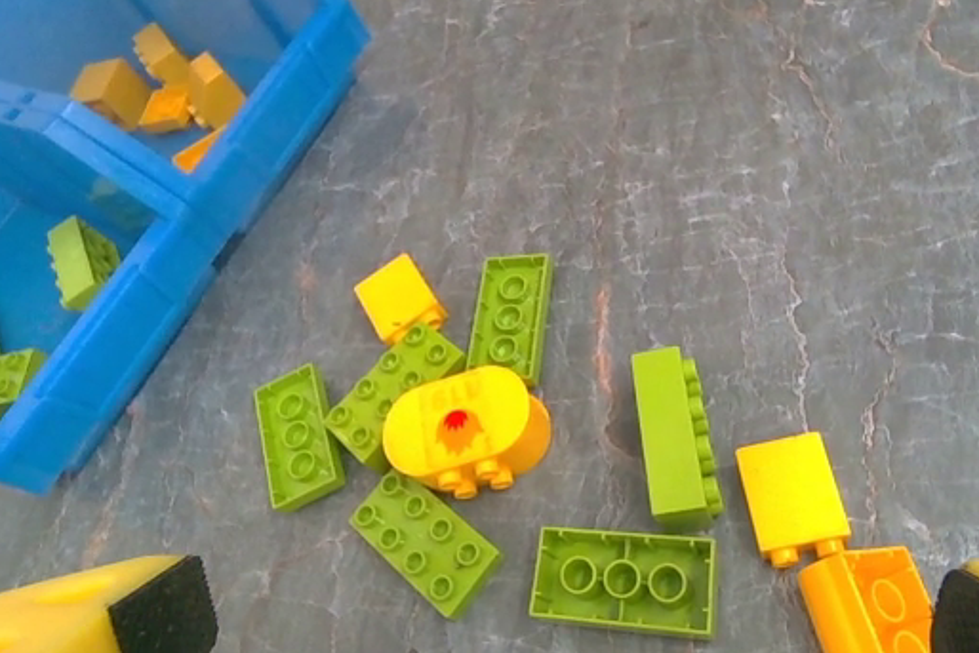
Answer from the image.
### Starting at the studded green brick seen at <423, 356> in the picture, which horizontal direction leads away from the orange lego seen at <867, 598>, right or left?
left

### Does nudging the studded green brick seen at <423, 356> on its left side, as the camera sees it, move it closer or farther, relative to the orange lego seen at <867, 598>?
closer

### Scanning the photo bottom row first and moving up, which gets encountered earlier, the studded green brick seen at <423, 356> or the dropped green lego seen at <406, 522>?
the dropped green lego

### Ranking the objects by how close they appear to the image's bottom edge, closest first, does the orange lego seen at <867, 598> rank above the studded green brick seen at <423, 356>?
yes

